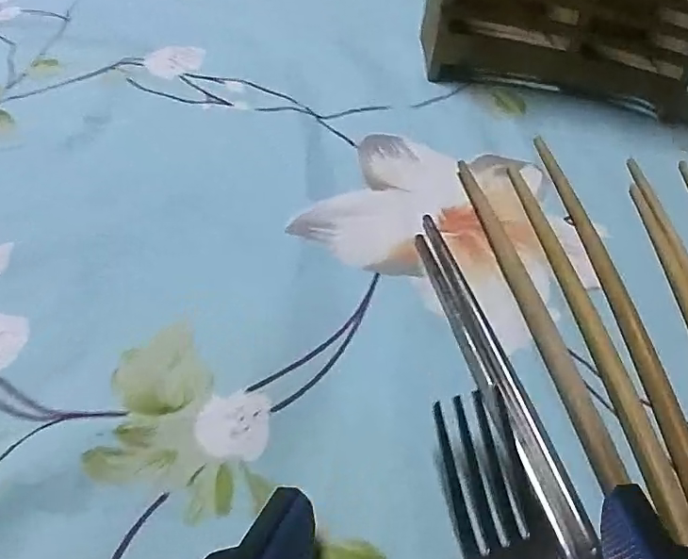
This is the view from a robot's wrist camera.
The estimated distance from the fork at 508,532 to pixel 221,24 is 29 centimeters.
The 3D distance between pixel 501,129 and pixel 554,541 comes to 18 centimeters.
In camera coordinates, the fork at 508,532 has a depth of 13 centimeters.
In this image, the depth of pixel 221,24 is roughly 30 centimeters.
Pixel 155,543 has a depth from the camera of 13 centimeters.
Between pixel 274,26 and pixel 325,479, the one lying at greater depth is pixel 274,26.
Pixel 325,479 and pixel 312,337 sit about 4 centimeters from each other.
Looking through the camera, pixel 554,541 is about 13 centimeters away.
